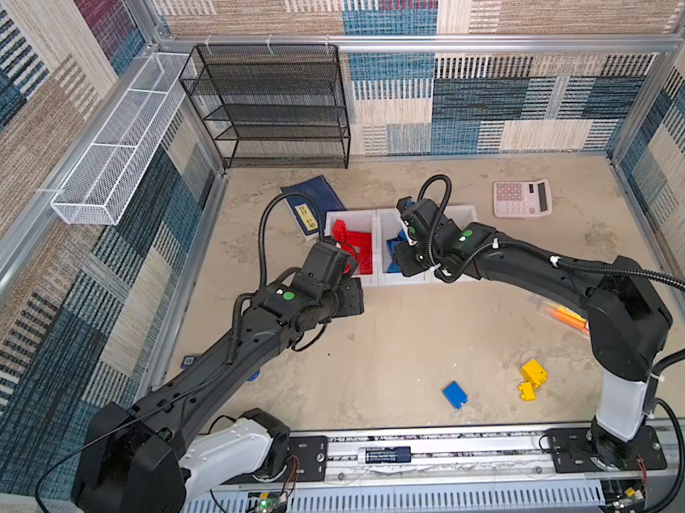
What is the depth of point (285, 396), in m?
0.825
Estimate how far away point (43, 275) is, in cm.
65.7
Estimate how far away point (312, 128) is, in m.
1.180
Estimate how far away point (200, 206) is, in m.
1.159
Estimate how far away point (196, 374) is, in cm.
46.4
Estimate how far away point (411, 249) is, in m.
0.796
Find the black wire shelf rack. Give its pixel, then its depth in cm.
(264, 105), 111.4 cm
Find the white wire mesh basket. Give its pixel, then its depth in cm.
(96, 191), 71.0 cm
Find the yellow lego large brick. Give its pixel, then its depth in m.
(536, 375), 0.815 m
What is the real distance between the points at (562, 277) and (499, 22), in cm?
65.5
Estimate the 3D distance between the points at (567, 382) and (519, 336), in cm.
12.4
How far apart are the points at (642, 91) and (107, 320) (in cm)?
132.6
